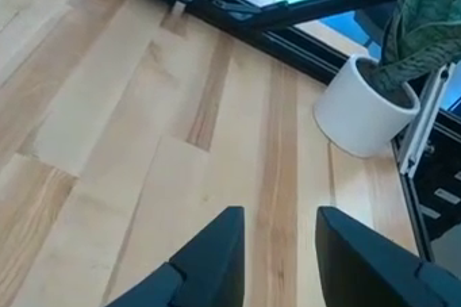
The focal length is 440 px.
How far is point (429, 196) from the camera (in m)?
0.679
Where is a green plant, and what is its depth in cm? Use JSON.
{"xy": [440, 29], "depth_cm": 40.2}
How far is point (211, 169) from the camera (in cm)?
36.9
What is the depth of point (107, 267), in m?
0.269
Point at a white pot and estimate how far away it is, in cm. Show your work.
Position in the image: (362, 121)
Edges: (330, 84), (397, 133)
Span in the image = √((397 - 330)² + (133 - 84)²) = 83 px
Real span ≈ 9.0 cm
Distance = focal length × real span / span in the image = 440 × 9.0 / 83 = 47.7 cm
